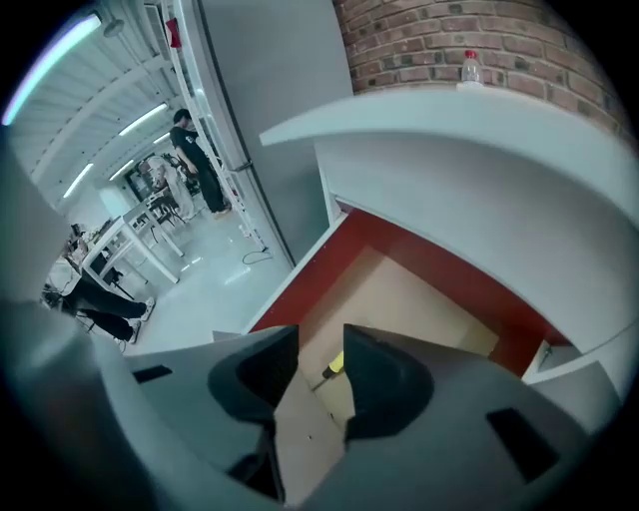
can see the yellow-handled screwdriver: yes
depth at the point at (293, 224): 64 centimeters
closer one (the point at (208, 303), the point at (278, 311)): the point at (278, 311)
